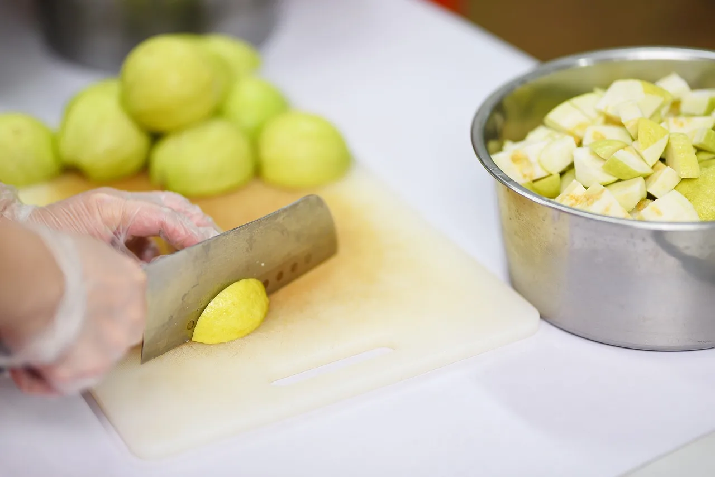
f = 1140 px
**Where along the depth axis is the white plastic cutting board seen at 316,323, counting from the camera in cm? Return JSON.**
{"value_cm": 96.7}

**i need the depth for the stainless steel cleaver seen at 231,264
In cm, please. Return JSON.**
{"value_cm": 93.7}

